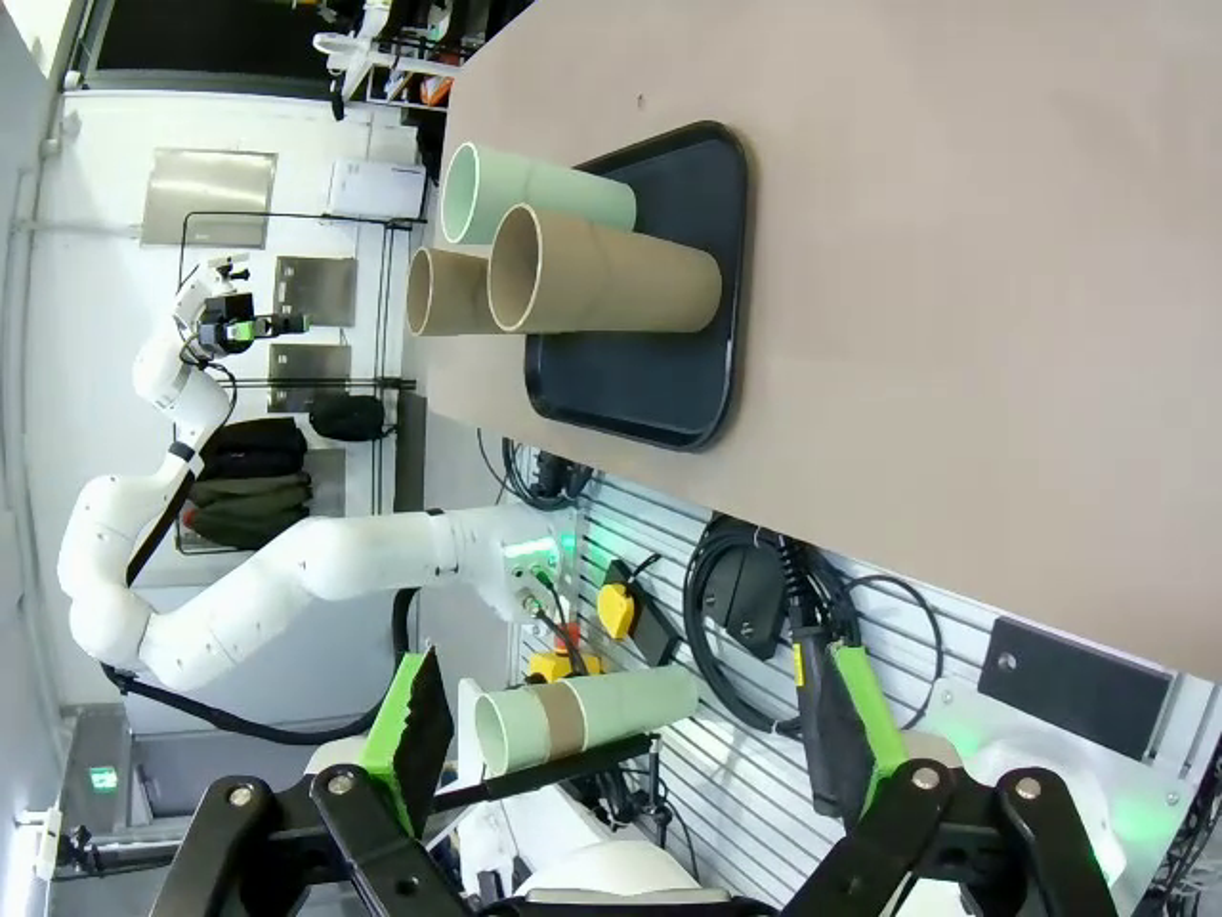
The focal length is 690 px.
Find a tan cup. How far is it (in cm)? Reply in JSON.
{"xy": [566, 272], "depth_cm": 42.3}
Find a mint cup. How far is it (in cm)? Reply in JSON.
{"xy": [485, 182], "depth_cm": 50.2}
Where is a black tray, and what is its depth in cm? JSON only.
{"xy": [659, 390], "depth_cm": 57.5}
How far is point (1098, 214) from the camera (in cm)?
26.5
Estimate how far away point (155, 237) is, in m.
3.312
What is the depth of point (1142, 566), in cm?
25.9
